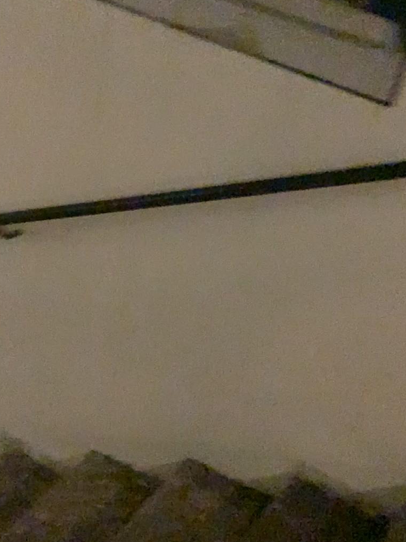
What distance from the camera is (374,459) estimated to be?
214 centimetres

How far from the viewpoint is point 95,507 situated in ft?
8.08

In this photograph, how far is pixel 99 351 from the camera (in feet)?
8.19

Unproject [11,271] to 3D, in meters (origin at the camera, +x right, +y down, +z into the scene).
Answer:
(-0.58, 0.00, 2.55)

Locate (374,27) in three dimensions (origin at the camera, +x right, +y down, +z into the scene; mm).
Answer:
(335, -474, 1652)

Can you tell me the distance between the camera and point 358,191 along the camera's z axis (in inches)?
72.7

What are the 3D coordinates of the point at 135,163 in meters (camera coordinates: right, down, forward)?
(-0.17, -0.27, 2.13)

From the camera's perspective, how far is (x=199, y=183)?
6.75ft

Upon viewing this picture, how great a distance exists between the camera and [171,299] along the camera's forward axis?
2271mm

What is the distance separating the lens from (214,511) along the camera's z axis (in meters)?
2.30

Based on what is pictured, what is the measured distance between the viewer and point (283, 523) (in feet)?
7.07

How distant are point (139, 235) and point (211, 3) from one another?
0.66 meters

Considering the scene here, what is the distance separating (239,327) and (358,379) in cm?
33

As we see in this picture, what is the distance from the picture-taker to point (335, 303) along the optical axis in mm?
2002
